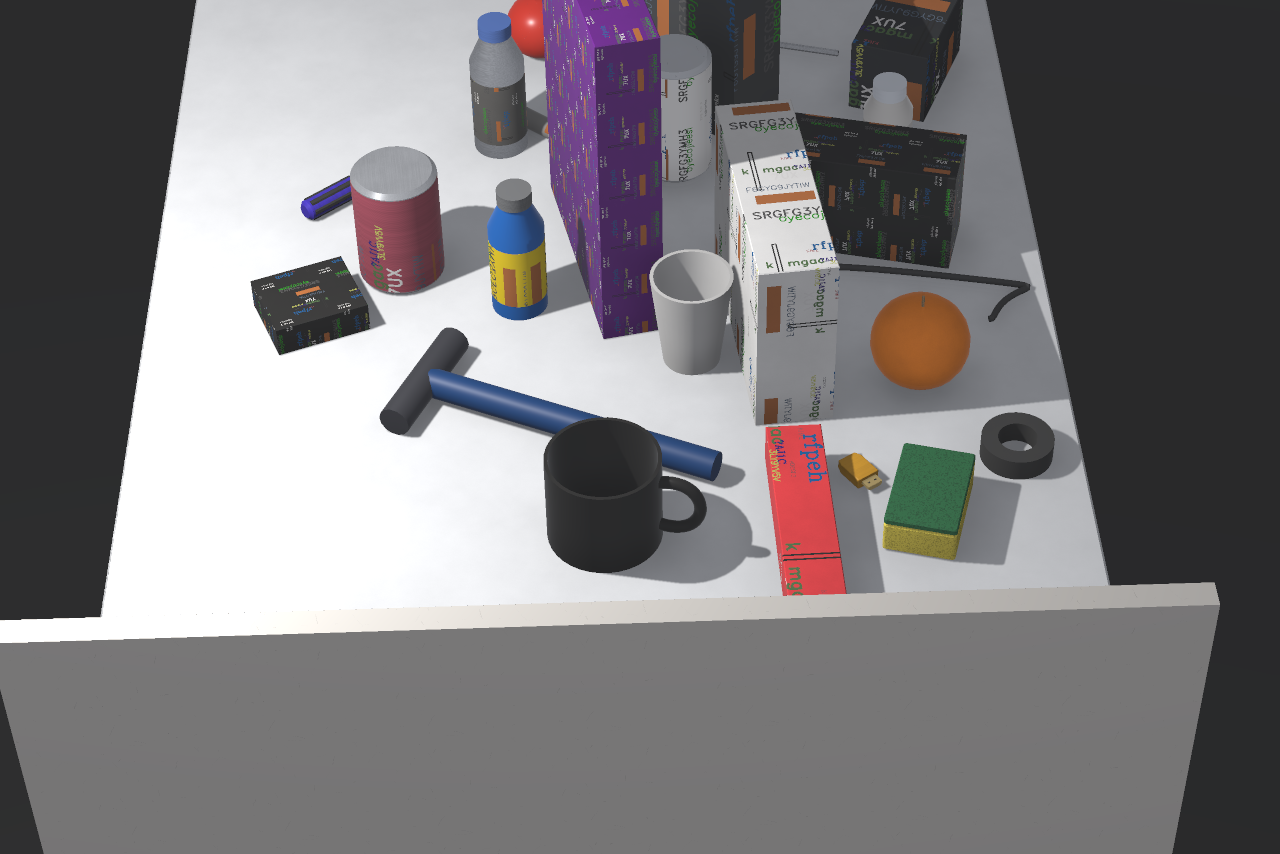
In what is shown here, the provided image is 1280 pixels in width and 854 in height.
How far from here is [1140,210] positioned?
3.923m

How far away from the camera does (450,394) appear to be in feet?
7.356

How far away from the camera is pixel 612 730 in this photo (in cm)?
183.7

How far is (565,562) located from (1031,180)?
2.010m

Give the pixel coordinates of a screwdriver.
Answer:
[327, 199]

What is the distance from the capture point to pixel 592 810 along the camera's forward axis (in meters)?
1.895

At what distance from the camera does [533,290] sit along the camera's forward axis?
7.603 ft

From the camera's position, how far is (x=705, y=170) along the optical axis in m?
2.474

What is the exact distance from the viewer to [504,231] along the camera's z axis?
2.275 meters

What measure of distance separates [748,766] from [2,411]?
2.024 metres

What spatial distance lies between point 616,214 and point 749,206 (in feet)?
0.375

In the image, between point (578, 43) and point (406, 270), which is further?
point (406, 270)

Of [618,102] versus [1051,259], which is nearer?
[618,102]

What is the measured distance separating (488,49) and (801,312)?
0.450m

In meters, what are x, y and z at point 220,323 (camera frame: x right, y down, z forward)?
(-0.360, -0.089, 2.338)

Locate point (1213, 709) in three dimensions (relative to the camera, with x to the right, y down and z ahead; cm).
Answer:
(68.1, 33.5, 323.9)

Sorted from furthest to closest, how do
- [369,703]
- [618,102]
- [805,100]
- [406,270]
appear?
[805,100]
[406,270]
[618,102]
[369,703]

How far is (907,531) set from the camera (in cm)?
211.0

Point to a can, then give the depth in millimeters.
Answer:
[397,219], 2301 millimeters
